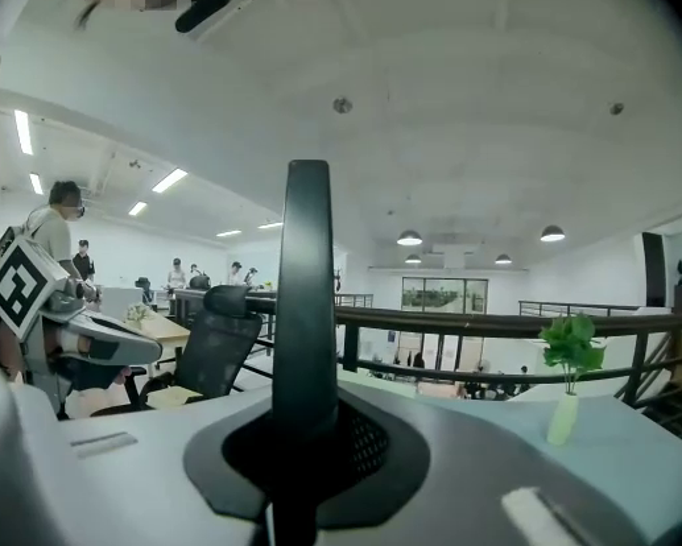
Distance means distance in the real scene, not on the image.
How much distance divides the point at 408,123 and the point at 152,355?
11.512 ft

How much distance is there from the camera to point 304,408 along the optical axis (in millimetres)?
65

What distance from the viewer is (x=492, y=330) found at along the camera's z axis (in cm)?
61.1

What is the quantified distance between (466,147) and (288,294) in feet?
13.456

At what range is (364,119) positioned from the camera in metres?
2.445

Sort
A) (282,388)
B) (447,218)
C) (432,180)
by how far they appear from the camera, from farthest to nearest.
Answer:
(447,218) → (432,180) → (282,388)

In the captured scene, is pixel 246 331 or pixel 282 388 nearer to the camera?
pixel 282 388

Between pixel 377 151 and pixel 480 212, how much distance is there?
328.0cm

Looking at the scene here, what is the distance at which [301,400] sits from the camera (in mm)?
65

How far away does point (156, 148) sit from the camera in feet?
3.808

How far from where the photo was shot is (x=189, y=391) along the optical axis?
2.146ft

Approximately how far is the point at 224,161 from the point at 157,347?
7.561 ft

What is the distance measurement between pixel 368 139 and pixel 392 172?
0.908 metres

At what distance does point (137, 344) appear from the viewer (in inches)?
5.13

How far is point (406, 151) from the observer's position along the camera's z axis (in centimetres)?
306.2

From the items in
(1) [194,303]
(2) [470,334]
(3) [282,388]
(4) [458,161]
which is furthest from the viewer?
(4) [458,161]

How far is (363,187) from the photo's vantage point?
4.034 metres

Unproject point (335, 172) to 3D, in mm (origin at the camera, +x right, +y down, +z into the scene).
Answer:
(-69, -1914, 3568)

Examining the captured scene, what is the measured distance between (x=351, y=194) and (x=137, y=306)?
165.56 inches

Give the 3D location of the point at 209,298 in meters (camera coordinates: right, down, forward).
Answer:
(-0.730, 0.141, 0.956)

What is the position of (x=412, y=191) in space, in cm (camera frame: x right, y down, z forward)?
(154.9, -173.5, 407.7)

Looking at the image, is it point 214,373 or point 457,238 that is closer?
point 214,373
